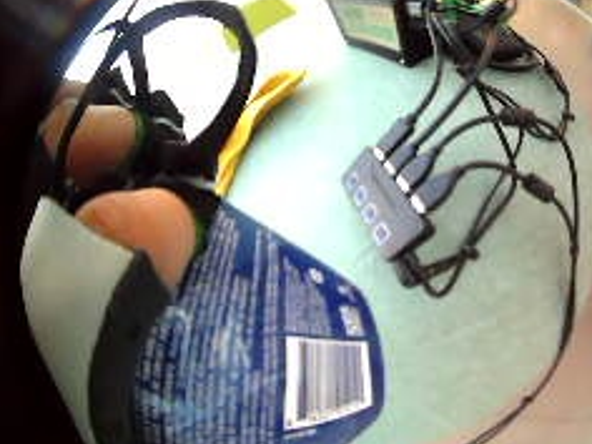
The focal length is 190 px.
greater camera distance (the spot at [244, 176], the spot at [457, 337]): The spot at [244, 176].
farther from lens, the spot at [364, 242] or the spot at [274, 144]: The spot at [274, 144].
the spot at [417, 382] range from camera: 9.8 centimetres.
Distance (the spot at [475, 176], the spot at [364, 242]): 11.1 centimetres.
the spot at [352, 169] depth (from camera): 15.0 centimetres.
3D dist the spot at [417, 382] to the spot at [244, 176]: 30.5 centimetres.
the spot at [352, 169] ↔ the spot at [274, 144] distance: 13.4 centimetres.
